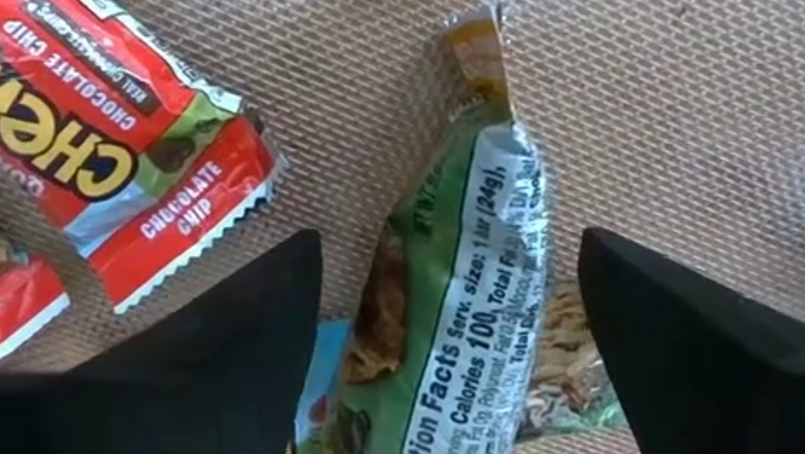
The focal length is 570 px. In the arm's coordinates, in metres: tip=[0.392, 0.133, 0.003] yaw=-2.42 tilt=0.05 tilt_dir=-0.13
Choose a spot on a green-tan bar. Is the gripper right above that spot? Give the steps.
Green-tan bar: pixel (475, 295)
Going straight down, the gripper lands at: (451, 251)
Error right in the picture ≈ 0.002 m
Error up in the picture ≈ 0.005 m (as if seen from straight overhead; perspective puts the point's pixel below the landing spot)
Picture right, in the arm's axes = (cos(yaw), sin(yaw)) = (cos(-2.42), sin(-2.42)) = (-0.751, -0.661)
Picture up, in the arm's axes = (-sin(yaw), cos(yaw)) = (0.661, -0.751)
Move = error right * picture right + error up * picture up = 0.002 * (-0.751, -0.661) + 0.005 * (0.661, -0.751) = (0.002, -0.005) m
New position = tip + move = (0.392, 0.133) + (0.002, -0.005) = (0.394, 0.128) m
Distance to move = sqrt(0.002^2 + (-0.005)^2) = 0.005 m
Lined up (within 0.02 m)? 0.005 < 0.02, so yes
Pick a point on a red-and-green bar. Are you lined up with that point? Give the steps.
Red-and-green bar: pixel (80, 120)
Going straight down, the gripper lands at: (451, 251)
Error right in the picture ≈ -0.061 m
Error up in the picture ≈ 0.029 m
Picture right, in the arm's axes = (cos(yaw), sin(yaw)) = (cos(-2.42), sin(-2.42)) = (-0.751, -0.661)
Picture up, in the arm's axes = (-sin(yaw), cos(yaw)) = (0.661, -0.751)
Move = error right * picture right + error up * picture up = -0.061 * (-0.751, -0.661) + 0.029 * (0.661, -0.751) = (0.065, 0.019) m
New position = tip + move = (0.392, 0.133) + (0.065, 0.019) = (0.457, 0.152) m
Distance to move = sqrt(0.065^2 + 0.019^2) = 0.068 m
Lined up (within 0.02 m)? 0.068 >= 0.02, so no
